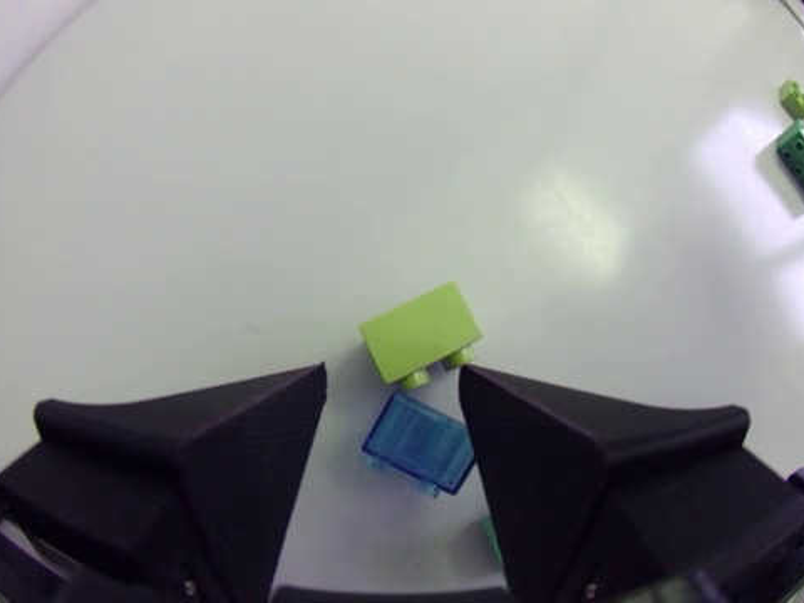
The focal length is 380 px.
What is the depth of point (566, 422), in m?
0.05
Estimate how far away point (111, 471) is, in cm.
4.1
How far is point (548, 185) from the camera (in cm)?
15.1
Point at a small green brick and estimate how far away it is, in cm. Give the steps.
Position in the image: (424, 334)
Edges: (376, 362), (470, 315)
Span in the image = sqrt((470 - 376)^2 + (362 - 315)^2) = 105 px
Actual span: about 3.0 cm
Distance from the camera = focal length * actual span / span in the image = 380 * 3.0 / 105 = 10.9 cm
